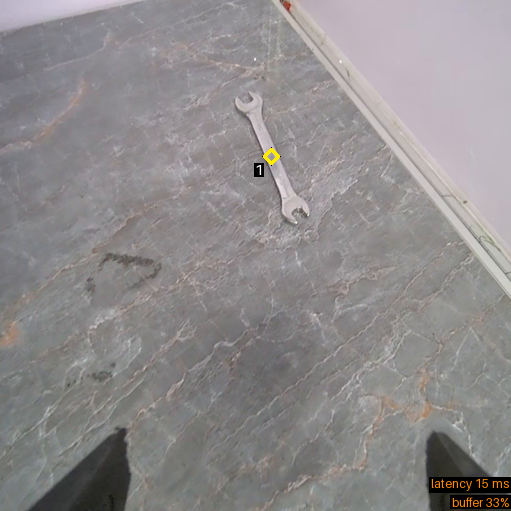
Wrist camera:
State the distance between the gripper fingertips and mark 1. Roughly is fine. 23 cm.
